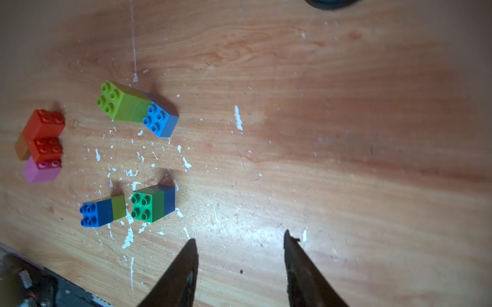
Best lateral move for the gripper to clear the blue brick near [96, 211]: right.
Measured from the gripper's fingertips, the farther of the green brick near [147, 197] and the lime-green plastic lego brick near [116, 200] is the lime-green plastic lego brick.
